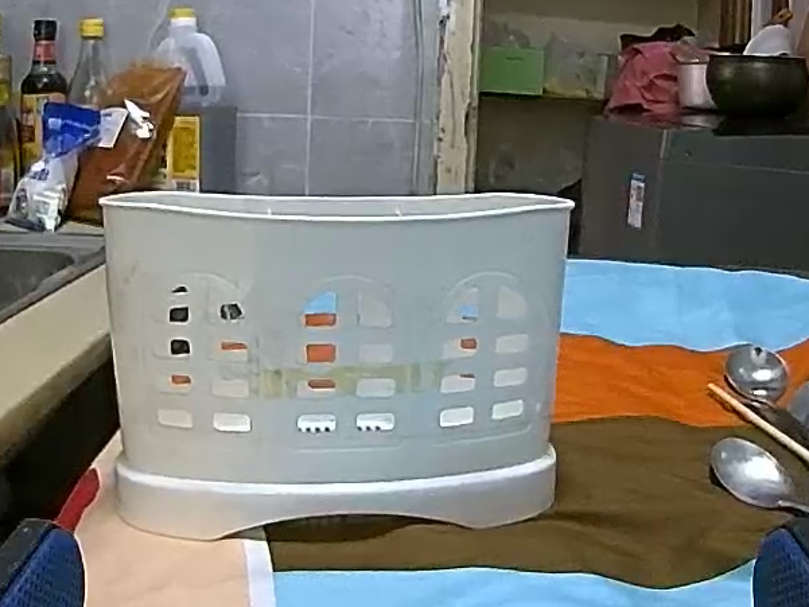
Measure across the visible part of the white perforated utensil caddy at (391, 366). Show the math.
Actual span ≈ 17.5 cm
Edge pixels: (115, 365), (554, 367)
Apparent span = √((554 − 115)² + (367 − 365)²) = 439 px
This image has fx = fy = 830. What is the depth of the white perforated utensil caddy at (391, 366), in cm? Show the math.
Depth = focal length × actual span / apparent span = 830 × 17.5 / 439 = 33.1 cm
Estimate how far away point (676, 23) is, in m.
2.21
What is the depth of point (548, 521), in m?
0.33
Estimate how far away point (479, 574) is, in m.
0.28
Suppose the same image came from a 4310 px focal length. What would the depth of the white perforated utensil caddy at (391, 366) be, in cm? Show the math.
Depth = focal length × actual span / apparent span = 4310 × 17.5 / 439 = 171.8 cm
